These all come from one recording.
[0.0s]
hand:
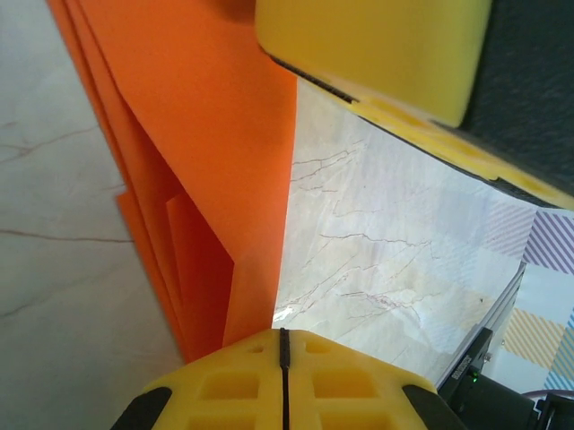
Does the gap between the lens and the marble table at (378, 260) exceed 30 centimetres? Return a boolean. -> False
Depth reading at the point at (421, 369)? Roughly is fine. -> About 26 centimetres.
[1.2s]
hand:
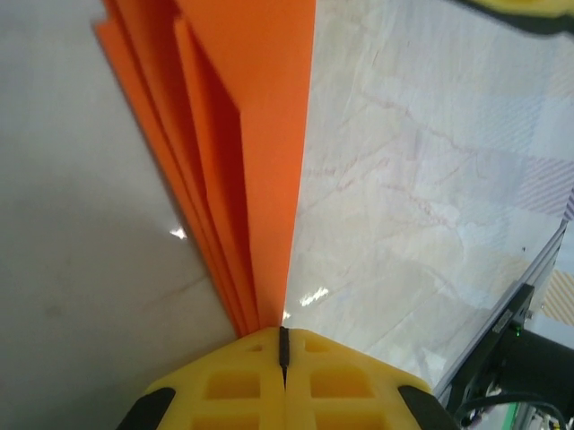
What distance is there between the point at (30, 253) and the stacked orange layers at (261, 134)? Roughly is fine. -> About 4 centimetres.
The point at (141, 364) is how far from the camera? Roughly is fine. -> About 7 centimetres.
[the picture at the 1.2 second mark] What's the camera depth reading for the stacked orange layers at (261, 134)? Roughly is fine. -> About 7 centimetres.
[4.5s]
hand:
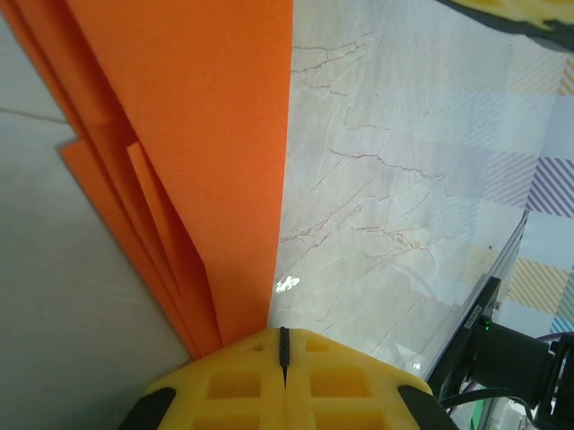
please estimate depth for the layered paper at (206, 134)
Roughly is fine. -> About 6 centimetres.
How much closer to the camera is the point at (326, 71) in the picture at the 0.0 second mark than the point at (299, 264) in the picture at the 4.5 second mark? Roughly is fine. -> 5 centimetres.
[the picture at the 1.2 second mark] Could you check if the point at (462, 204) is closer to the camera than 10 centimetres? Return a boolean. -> False
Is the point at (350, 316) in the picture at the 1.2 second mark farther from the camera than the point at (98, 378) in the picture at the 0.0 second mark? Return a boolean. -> True
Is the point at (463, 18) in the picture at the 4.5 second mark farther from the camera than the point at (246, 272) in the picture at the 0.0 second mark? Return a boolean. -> True
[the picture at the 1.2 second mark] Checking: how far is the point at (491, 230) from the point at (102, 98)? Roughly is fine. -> About 24 centimetres.
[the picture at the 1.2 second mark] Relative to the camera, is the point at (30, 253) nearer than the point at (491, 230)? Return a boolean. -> True
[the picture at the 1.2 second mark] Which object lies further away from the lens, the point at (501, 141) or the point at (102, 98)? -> The point at (501, 141).
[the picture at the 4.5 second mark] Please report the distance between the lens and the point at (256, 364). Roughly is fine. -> About 7 centimetres.
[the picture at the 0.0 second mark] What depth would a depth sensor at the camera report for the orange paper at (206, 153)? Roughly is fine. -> About 7 centimetres.
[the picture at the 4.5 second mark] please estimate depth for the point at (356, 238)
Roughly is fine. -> About 12 centimetres.
